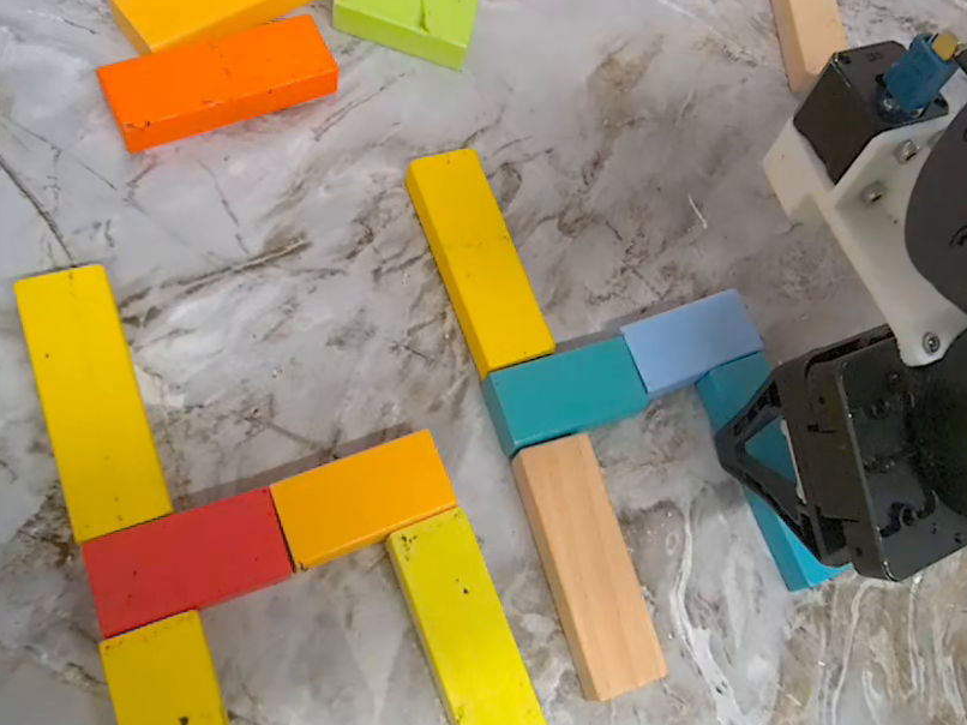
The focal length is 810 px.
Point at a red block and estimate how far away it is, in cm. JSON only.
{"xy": [184, 562], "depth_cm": 26.2}
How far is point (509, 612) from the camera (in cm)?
29.9
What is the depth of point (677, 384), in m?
0.331
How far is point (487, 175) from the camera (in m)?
0.355
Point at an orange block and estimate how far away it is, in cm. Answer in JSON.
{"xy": [199, 87], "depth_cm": 31.8}
